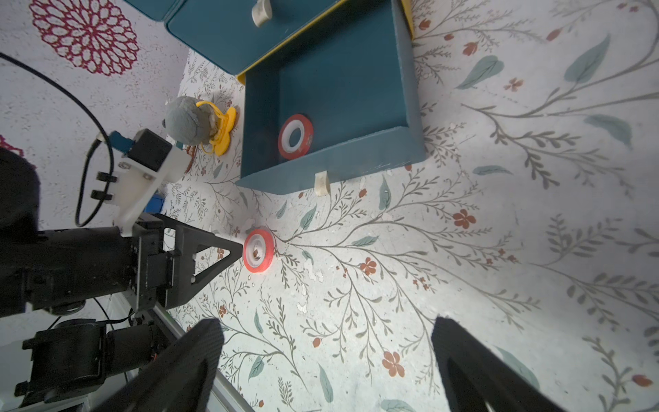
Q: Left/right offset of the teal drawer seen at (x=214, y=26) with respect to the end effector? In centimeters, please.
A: 10.4 centimeters to the left, approximately.
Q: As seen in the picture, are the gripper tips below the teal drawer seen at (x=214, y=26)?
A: Yes.
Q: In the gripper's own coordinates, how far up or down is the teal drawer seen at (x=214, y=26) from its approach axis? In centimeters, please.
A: In the tool frame, the vertical correction needed to align with the teal drawer seen at (x=214, y=26) is 12.7 centimeters up.
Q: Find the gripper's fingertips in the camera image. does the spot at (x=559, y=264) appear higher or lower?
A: In the camera image, the spot at (x=559, y=264) appears higher than the gripper's fingertips.
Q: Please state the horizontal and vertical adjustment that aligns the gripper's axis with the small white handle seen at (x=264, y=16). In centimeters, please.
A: To center the small white handle seen at (x=264, y=16) on the tool axis, the gripper moves 5.0 centimeters to the left and 12.8 centimeters up.
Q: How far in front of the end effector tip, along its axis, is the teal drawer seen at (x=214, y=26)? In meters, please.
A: Still 0.187 meters.
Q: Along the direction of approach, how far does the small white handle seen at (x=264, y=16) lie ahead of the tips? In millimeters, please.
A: The small white handle seen at (x=264, y=16) is 156 millimeters ahead.
